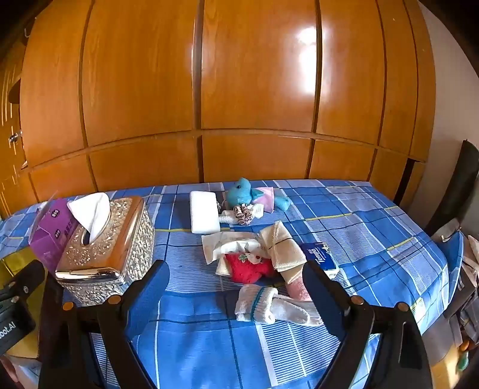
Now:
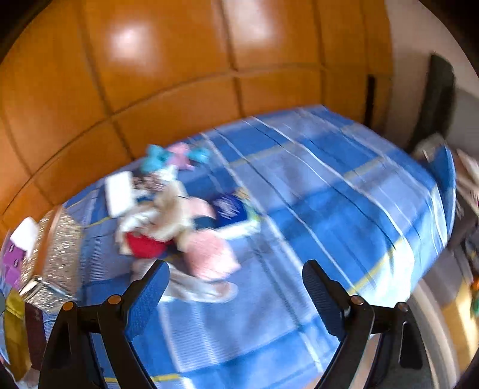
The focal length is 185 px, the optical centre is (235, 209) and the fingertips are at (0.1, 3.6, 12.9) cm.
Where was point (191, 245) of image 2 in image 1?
[299, 279]
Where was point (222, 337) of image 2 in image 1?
[312, 356]
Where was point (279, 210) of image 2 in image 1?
[346, 265]
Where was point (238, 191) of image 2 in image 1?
[323, 244]
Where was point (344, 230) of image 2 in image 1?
[388, 287]
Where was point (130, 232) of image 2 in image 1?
[230, 255]
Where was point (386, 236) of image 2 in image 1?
[412, 296]
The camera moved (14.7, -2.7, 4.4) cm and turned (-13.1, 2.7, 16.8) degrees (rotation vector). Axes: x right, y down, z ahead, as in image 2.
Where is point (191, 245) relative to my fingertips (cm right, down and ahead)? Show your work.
Match in image 1: (299, 279)
Lens distortion: too large to triangulate
Depth ≈ 20.9 cm
Right of the camera ≈ -5.1 cm
Down from the camera ≈ 4.3 cm
Offset = (right, down, depth) − fingertips = (-5.1, 4.3, 20.9) − (0.1, 3.6, 12.9) = (-5.2, 0.7, 8.0) cm
Between the fingers? no
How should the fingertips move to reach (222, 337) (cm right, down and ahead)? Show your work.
Match in image 1: (312, 356)
Lens distortion: too large to triangulate
Depth ≈ 16.0 cm
Right of the camera ≈ -1.3 cm
Down from the camera ≈ 13.6 cm
Offset = (right, down, depth) − fingertips = (-1.3, 13.6, 16.0) − (0.1, 3.6, 12.9) = (-1.4, 10.0, 3.1) cm
Between the fingers? no
